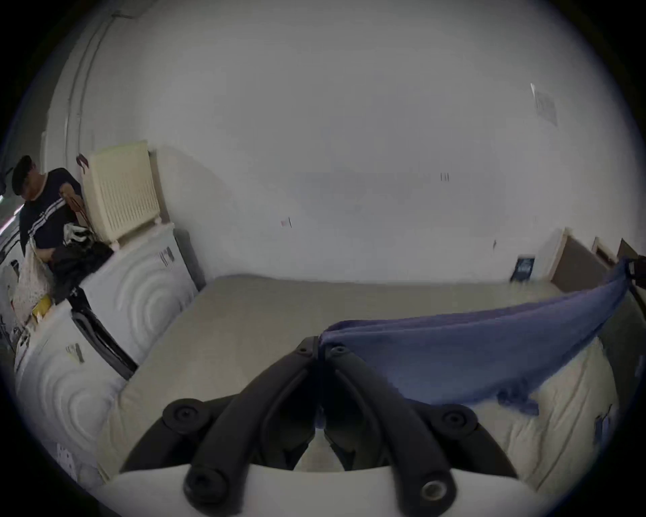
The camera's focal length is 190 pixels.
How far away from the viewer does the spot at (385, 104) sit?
~49.6 cm.
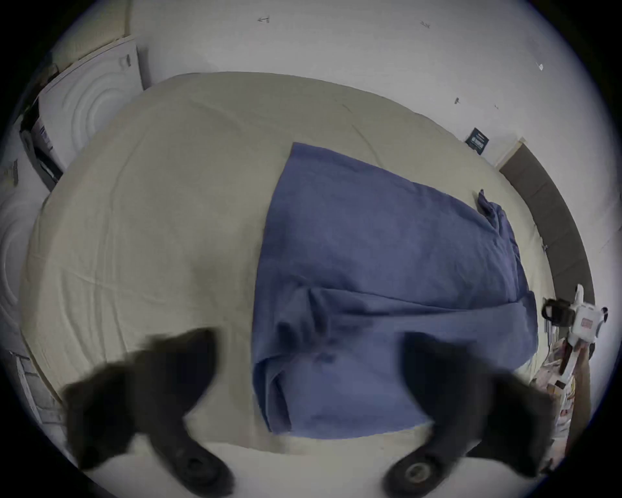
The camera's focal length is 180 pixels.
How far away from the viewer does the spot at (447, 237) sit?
~23.2 cm.
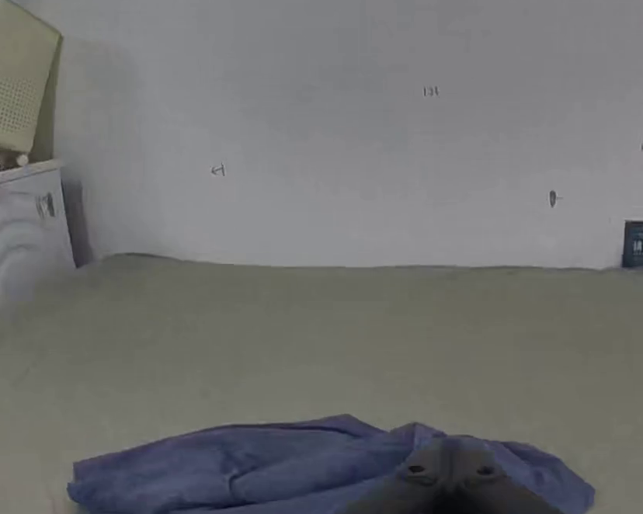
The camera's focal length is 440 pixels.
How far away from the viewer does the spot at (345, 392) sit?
~61.1 cm.
